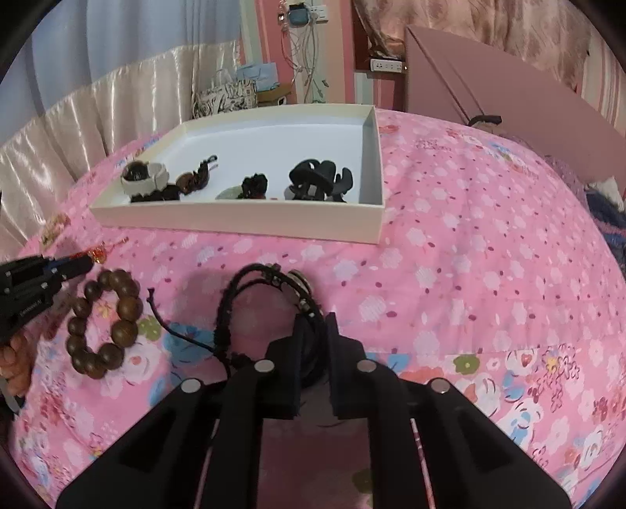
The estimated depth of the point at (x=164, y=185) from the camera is 236 mm.
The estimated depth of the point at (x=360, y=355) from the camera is 82 mm.
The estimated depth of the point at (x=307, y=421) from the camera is 94 mm.
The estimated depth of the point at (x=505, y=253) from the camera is 143 mm.
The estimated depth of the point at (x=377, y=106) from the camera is 986 mm.
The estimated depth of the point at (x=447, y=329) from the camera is 117 mm.
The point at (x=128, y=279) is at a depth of 144 mm.
